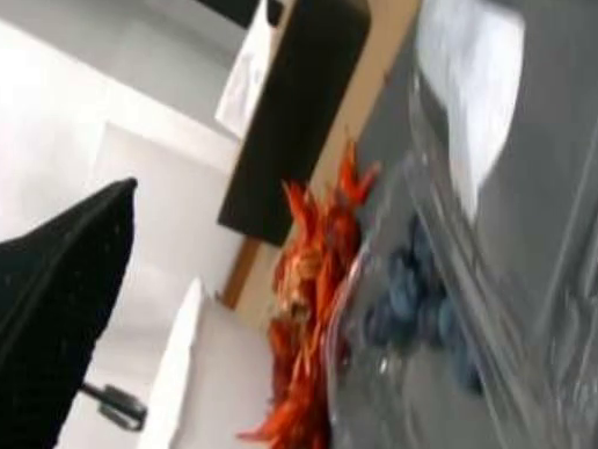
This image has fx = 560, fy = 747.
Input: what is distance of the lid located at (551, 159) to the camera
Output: The distance from the camera to the lid located at (551, 159) is 23.0 centimeters.
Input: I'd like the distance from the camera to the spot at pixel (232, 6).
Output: The camera's distance to the spot at pixel (232, 6) comes out to 85.0 centimeters.
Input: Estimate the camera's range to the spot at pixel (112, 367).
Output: The range from the camera to the spot at pixel (112, 367) is 98.5 centimeters.
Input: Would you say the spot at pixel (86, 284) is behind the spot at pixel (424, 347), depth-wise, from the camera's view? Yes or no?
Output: no
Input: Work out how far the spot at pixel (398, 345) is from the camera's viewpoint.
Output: By my estimate, the spot at pixel (398, 345) is 30.9 centimeters from the camera.
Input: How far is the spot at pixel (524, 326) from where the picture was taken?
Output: Looking through the camera, the spot at pixel (524, 326) is about 22.6 centimeters away.
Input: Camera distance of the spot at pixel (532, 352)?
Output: The spot at pixel (532, 352) sits 21.8 centimeters from the camera.
